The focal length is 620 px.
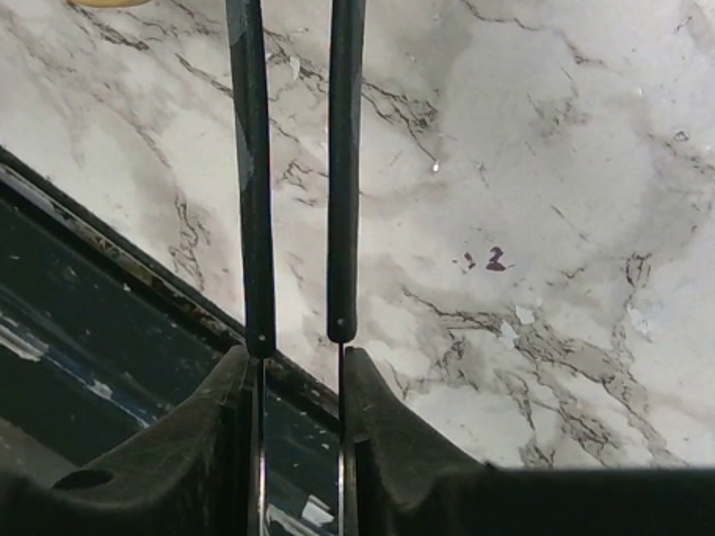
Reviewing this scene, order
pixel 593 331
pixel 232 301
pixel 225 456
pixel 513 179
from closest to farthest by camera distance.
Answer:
pixel 225 456, pixel 513 179, pixel 593 331, pixel 232 301

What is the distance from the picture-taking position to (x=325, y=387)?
0.875ft

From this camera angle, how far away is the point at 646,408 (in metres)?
0.242

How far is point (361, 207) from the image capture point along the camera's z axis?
0.218 m

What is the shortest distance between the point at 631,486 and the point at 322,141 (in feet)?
0.604

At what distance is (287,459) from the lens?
293 millimetres

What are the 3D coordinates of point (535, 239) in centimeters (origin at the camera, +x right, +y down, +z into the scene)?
(6.1, -1.0, 21.3)

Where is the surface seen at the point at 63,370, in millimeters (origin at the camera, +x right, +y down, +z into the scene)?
(-139, 48, 282)

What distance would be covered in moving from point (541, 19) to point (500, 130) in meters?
0.034

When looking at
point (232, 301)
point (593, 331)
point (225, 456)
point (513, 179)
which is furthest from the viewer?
point (232, 301)

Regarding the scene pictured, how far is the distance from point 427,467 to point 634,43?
151 millimetres

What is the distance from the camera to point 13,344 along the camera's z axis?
0.915 ft

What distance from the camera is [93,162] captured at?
0.226 m

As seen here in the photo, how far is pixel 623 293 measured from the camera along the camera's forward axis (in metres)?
0.218

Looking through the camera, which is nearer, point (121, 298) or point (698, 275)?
point (698, 275)

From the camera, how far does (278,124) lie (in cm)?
20.7

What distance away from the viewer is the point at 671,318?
22.0cm

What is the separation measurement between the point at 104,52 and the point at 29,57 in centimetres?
3.0

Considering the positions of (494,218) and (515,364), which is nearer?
(494,218)

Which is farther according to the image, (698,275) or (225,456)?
(698,275)

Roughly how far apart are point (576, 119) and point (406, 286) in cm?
8.2

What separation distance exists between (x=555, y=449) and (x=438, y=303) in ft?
0.285

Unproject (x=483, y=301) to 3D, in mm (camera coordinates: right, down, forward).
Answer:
(46, 12, 229)
